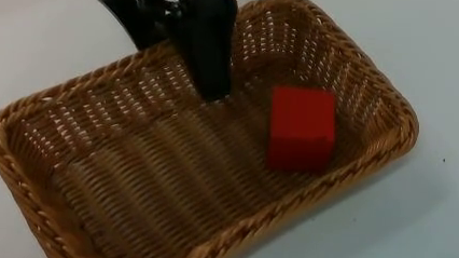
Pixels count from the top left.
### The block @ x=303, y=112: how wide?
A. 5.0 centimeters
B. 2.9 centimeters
A

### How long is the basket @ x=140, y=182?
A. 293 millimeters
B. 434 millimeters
A

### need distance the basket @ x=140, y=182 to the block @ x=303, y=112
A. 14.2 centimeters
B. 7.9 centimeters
A

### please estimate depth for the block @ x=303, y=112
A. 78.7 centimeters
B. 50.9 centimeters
B

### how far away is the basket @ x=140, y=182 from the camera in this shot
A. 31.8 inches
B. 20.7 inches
B

